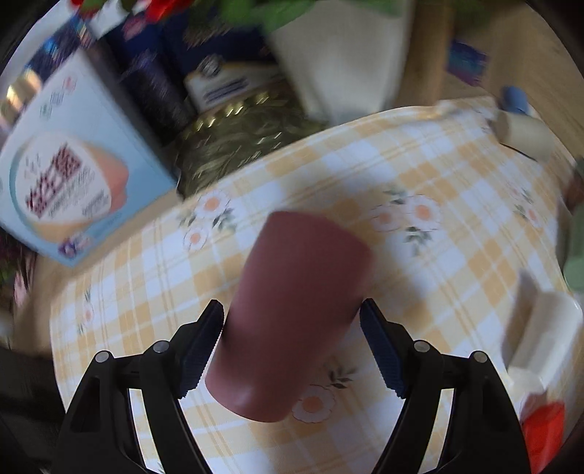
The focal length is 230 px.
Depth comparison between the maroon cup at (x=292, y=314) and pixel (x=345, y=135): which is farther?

pixel (x=345, y=135)

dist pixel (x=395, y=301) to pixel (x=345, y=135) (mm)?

175 mm

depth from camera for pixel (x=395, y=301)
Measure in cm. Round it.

14 cm

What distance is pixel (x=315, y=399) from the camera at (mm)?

123 mm

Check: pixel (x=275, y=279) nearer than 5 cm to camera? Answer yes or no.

no

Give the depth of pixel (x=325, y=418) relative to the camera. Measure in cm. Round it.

11 cm

